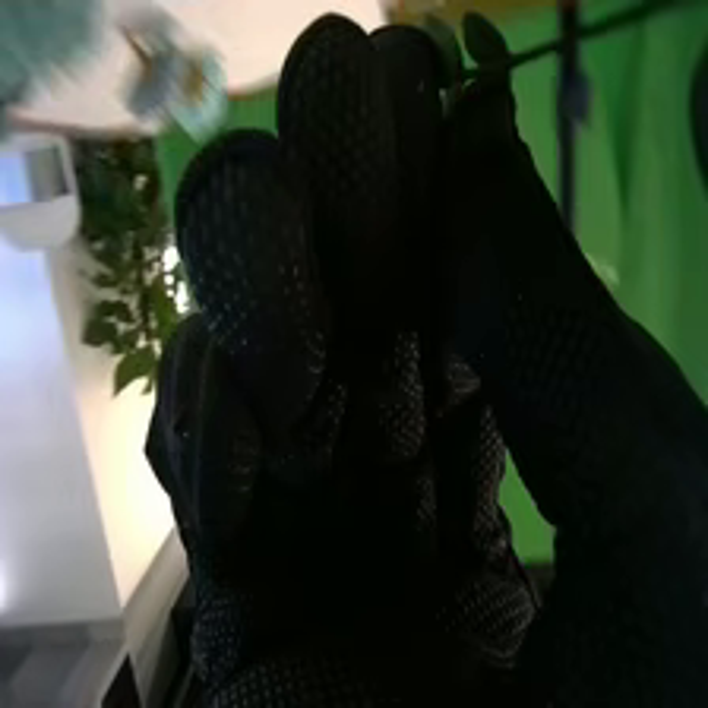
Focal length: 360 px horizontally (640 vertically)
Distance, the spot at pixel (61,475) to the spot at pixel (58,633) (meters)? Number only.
0.79
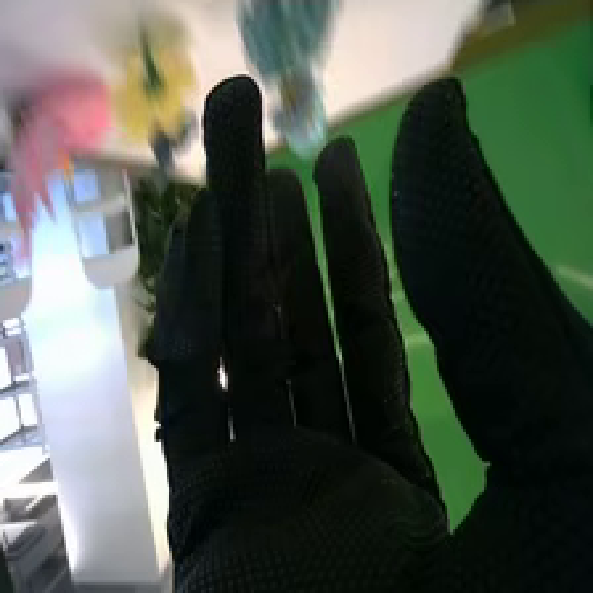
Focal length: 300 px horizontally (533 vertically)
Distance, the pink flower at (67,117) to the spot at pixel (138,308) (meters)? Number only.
3.03
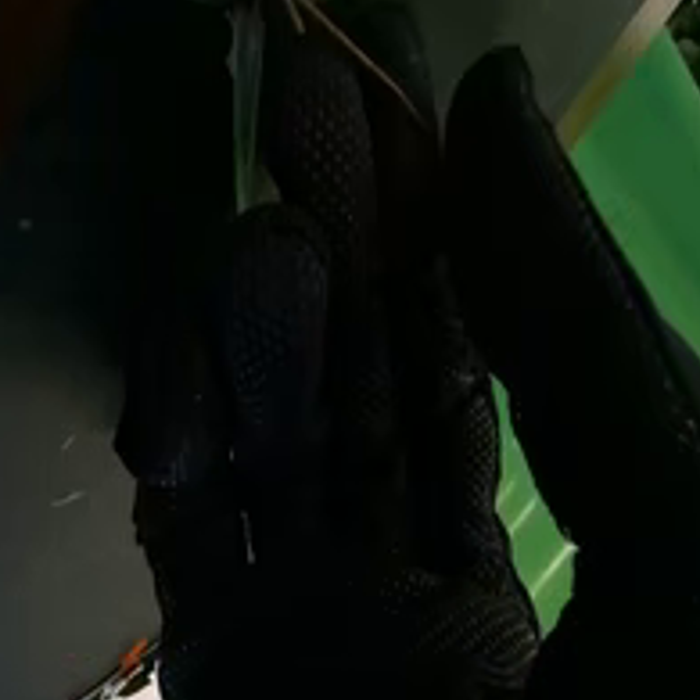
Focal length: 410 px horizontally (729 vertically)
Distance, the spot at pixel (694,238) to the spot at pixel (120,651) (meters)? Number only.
1.61
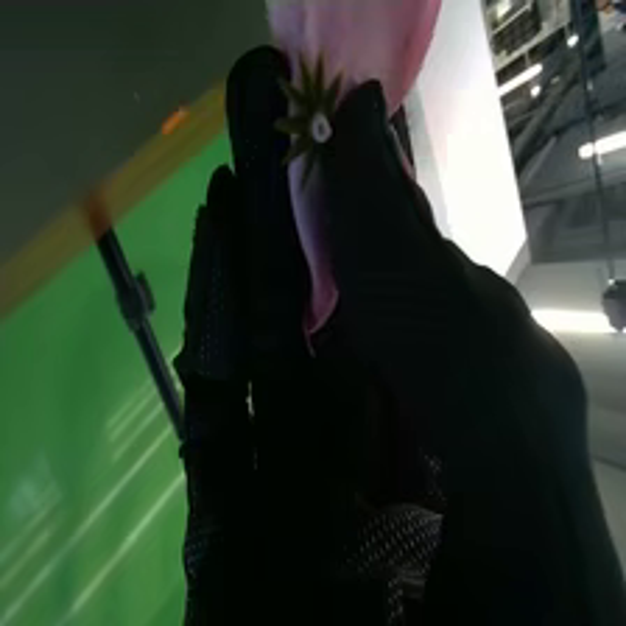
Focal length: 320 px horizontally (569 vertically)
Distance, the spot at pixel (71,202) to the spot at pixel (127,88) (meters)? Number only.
0.10
